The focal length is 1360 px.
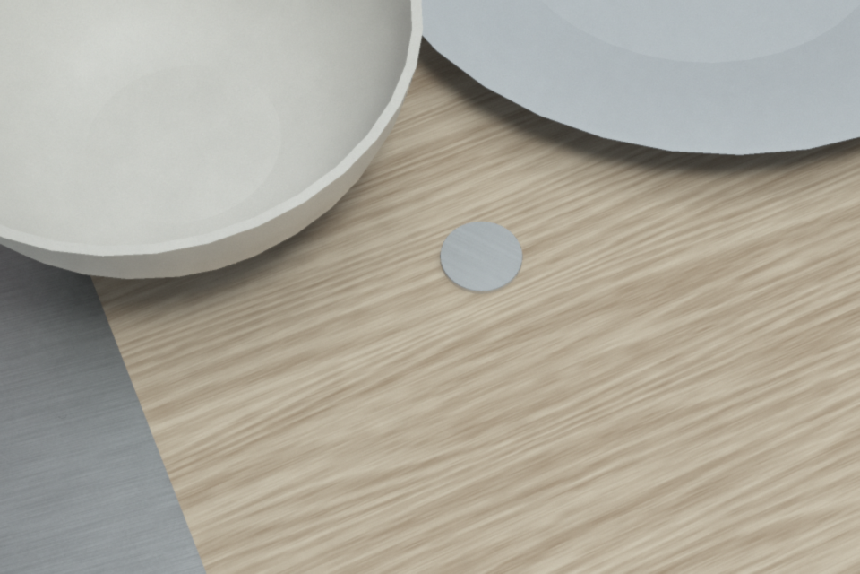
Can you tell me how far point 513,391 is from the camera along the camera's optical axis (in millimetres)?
391

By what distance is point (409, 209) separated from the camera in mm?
425

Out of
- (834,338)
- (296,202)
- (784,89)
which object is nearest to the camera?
(296,202)

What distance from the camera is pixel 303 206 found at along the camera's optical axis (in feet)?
1.172

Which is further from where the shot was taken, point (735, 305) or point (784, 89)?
point (784, 89)

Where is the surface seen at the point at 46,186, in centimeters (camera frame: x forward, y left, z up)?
(42.2, 11.9, 3.1)

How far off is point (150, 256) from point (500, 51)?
0.145 metres

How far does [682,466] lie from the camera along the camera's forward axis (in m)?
0.378

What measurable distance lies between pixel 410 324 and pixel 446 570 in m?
0.077

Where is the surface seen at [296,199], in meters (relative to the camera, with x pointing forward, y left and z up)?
(0.355, 0.035, 0.023)

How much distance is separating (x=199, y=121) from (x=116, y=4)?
5.0 centimetres

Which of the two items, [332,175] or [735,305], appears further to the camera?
[735,305]

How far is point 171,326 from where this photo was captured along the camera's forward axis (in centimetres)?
40.5

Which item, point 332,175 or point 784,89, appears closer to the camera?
point 332,175

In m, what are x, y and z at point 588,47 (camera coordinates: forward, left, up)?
(0.448, -0.052, 0.079)

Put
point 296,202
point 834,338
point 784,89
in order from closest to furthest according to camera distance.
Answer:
point 296,202 → point 834,338 → point 784,89

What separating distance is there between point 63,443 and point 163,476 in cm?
3.1

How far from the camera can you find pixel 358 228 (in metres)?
0.421

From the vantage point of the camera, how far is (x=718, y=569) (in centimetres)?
36.3

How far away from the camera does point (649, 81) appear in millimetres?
437

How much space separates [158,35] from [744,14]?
0.197m

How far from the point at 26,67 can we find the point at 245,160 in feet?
0.252

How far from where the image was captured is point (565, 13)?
18.09 inches
